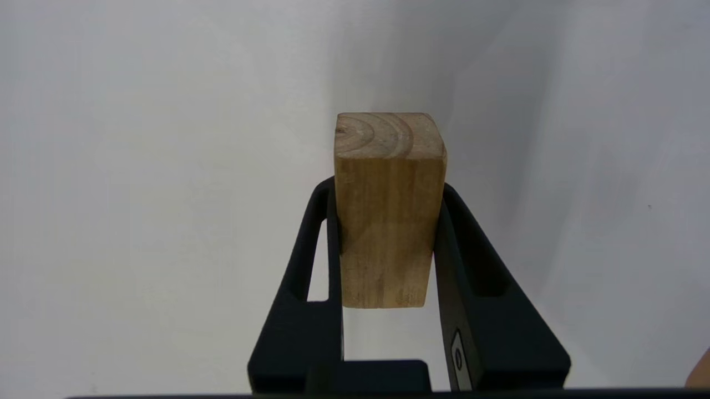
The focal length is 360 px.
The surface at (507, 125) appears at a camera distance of 15 centimeters.
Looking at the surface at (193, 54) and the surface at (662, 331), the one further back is the surface at (662, 331).
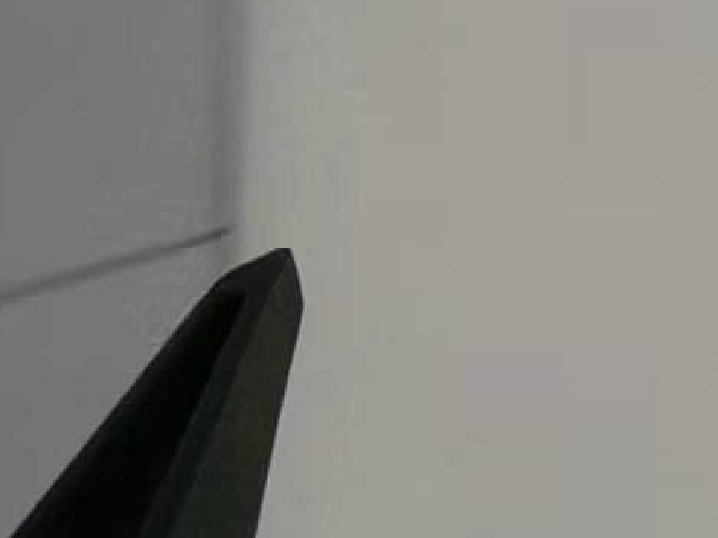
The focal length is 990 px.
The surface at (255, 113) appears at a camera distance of 47 centimeters.
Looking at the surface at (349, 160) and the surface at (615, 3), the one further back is the surface at (349, 160).
